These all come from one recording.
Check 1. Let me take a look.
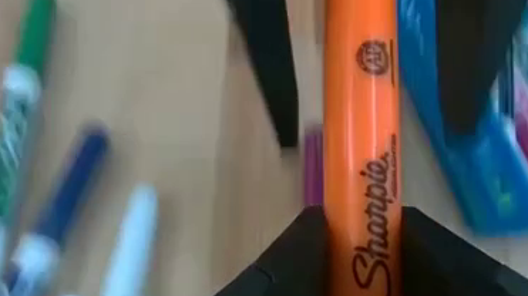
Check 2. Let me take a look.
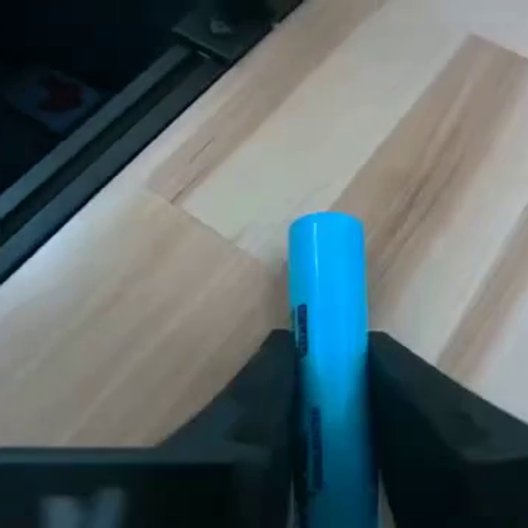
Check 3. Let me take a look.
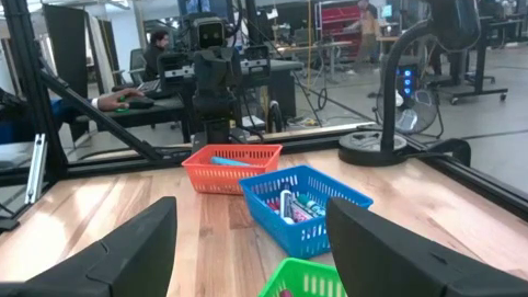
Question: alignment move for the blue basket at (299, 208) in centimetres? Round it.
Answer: right: 9, then down: 18

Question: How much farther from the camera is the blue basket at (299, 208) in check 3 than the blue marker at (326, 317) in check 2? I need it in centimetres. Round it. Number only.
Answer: 37

